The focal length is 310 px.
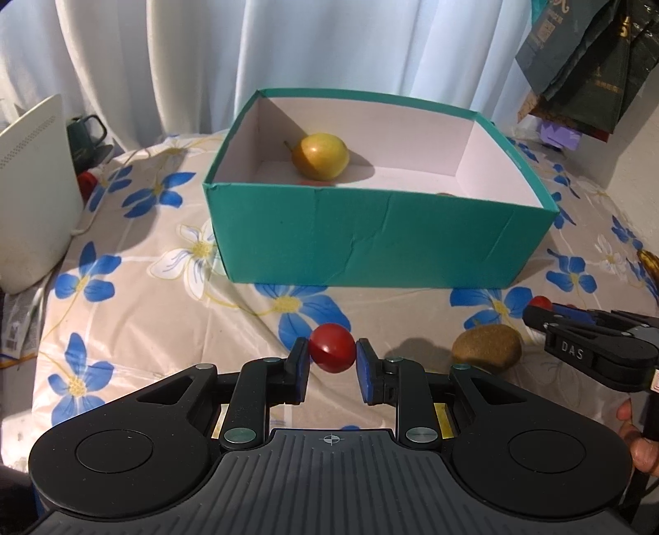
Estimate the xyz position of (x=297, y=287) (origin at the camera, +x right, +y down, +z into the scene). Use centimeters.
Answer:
(-2.9, 1.4, 27.3)

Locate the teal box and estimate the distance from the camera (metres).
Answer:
(371,247), 0.234 metres

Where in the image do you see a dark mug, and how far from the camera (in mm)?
(89, 132), 389 mm

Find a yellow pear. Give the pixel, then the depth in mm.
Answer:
(321,155), 334 mm

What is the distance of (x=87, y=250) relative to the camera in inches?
11.06

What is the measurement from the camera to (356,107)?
33.5cm

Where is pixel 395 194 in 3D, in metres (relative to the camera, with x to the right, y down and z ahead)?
(0.043, -0.051, 0.193)

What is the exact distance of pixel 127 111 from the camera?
0.381 meters

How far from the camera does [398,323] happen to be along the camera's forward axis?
259mm

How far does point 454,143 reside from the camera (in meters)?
0.368

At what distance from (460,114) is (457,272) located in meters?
0.221

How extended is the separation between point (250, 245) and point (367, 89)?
454mm

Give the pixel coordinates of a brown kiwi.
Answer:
(486, 348)

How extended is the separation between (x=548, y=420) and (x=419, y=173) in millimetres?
400

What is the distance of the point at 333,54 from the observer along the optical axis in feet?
1.430

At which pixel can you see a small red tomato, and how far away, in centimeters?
(332, 350), 13.0 centimeters

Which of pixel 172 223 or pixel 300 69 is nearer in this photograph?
pixel 172 223

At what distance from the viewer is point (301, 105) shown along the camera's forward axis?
0.332 metres

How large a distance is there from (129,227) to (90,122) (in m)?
0.302

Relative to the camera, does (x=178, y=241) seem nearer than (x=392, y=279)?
No

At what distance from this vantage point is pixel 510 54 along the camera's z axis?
0.449 metres

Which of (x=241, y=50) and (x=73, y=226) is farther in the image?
(x=241, y=50)
